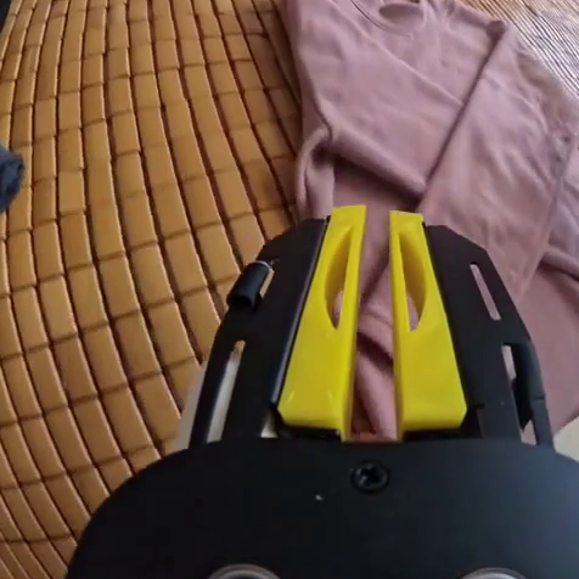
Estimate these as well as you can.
Taking depth into account, the spot at (308, 395) and the spot at (471, 84) are 0.453 meters apart.
The spot at (523, 35) has a depth from the camera of 0.435 meters.
The segment joining the spot at (287, 67) and the spot at (343, 57) has a length of 0.060 meters.
The camera sees the spot at (169, 271) at a depth of 0.248 meters.
Going straight from the spot at (338, 156) to the spot at (169, 271) covers 0.166 meters.
Measured from the camera, the spot at (338, 156) is 0.277 meters away.
Checking the spot at (343, 57) against the spot at (471, 84), the farther from the camera turns out to be the spot at (471, 84).
The distance from the camera to the spot at (287, 67) comes out to 0.305 meters.
